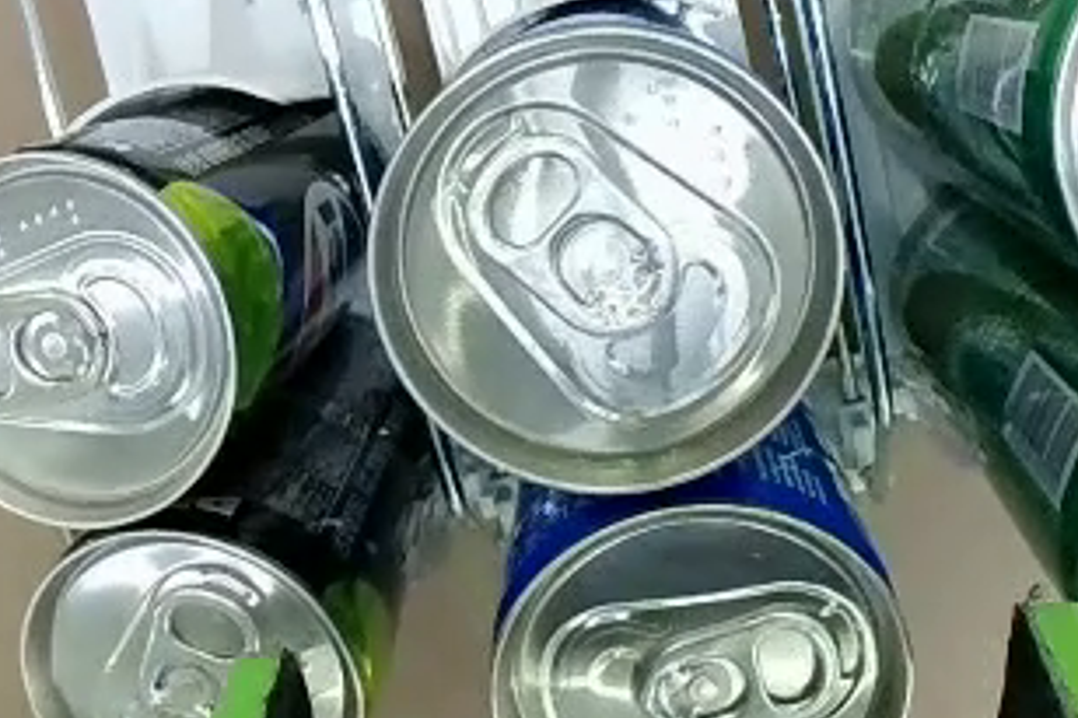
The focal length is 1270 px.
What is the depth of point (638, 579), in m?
0.14
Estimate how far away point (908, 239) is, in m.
0.26
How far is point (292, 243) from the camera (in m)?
0.18
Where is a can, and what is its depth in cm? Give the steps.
Pixel: (607, 239)
Edge pixels: (441, 96), (773, 428)
Size in the image = sqrt((773 - 441)**2 + (428 - 96)**2) = 470 px
Actual size ~ 5.0 cm
Depth = focal length * actual size / size in the image = 1270 * 5.0 / 470 = 13.5 cm
